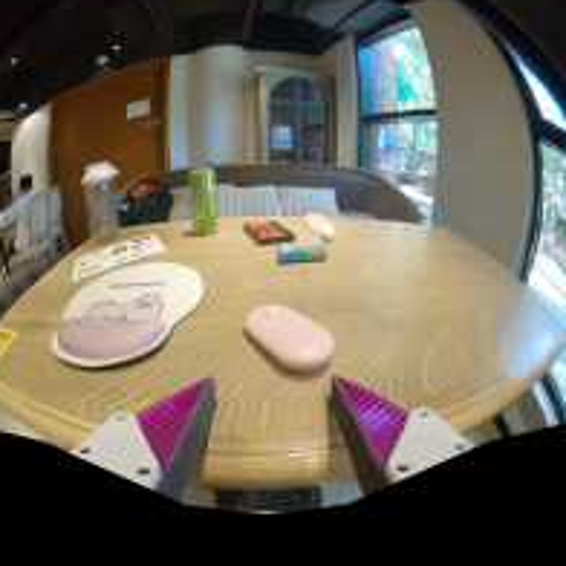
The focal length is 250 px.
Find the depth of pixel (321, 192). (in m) 1.422 metres
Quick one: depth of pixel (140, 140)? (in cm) 236.1 centimetres
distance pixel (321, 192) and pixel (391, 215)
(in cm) 42.8 centimetres
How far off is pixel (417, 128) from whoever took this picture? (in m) 1.458 metres
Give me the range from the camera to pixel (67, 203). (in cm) 232.1 centimetres
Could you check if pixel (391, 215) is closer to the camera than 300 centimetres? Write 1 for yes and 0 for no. 1
